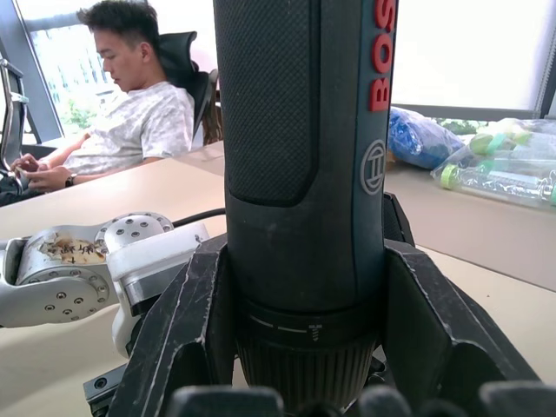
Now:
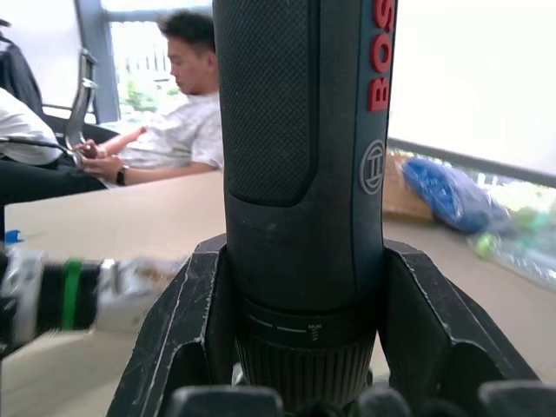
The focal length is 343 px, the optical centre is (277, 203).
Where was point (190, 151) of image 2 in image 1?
[140, 148]
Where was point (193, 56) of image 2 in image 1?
[126, 48]
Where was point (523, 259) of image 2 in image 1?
[487, 181]
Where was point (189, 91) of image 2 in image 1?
[129, 87]
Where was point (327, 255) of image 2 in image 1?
on the gripper
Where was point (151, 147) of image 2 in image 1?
[98, 150]
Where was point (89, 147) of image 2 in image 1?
[27, 162]
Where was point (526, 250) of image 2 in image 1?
[489, 172]
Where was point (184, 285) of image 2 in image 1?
on the gripper
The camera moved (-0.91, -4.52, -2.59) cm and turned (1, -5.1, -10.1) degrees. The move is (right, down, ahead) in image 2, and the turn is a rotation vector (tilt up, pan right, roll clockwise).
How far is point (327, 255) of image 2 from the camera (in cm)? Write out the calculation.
Same point in image 1: it moves with the camera, so can't triangulate
Depth by eye ~ 6.8 cm
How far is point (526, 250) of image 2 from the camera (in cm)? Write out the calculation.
Same point in image 1: (489, 172)
Lens distortion: too large to triangulate
Depth by eye ~ 48.1 cm
